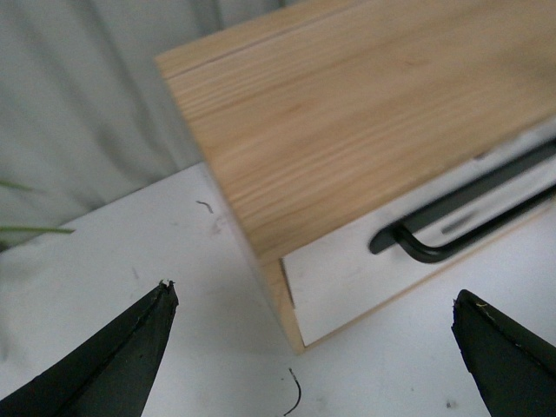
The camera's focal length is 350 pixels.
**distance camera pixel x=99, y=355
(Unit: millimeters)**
Pixel x=99, y=355 sits about 70 mm away.

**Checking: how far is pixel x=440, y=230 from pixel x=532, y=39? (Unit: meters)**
About 0.17 m apart.

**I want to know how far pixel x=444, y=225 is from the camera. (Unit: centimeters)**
Its depth is about 27 cm.

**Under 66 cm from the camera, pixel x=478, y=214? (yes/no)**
yes

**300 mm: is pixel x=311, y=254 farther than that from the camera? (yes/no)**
no

